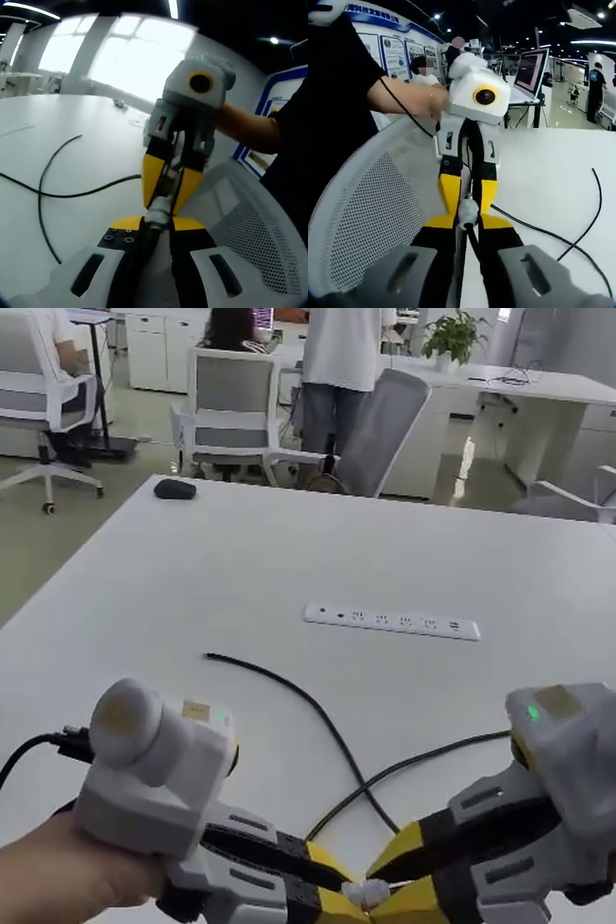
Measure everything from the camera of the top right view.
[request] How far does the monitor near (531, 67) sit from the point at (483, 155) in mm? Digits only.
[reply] 640
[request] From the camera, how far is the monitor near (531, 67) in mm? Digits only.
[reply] 510
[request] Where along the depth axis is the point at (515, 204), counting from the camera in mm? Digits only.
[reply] 297
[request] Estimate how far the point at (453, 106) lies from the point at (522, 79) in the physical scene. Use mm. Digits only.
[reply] 659
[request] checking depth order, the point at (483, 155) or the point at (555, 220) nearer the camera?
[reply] point at (483, 155)
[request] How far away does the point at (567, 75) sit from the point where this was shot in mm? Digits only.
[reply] 3430
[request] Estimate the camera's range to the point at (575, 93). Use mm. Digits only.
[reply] 2816
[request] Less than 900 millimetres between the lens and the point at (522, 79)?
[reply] Yes.
